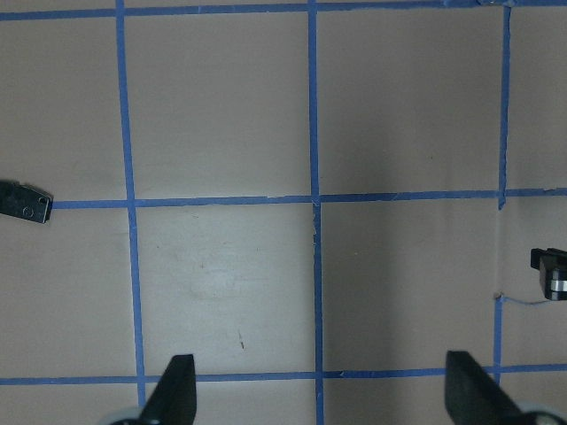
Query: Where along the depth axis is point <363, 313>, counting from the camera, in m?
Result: about 0.549 meters
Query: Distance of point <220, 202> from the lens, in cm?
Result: about 53.5 centimeters
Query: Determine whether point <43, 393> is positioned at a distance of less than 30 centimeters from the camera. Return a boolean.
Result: false
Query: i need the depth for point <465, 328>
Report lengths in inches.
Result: about 21.7 inches
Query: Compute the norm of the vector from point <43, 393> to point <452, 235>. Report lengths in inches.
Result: about 23.2 inches
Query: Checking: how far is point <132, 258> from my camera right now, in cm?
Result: about 54.1 centimeters
